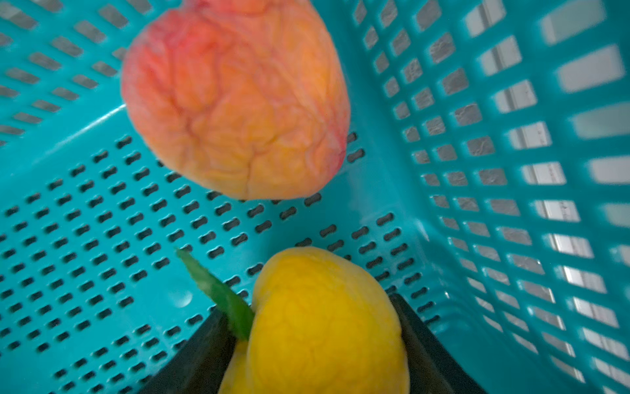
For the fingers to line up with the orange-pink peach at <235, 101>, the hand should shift 1.8 centimeters to the left.
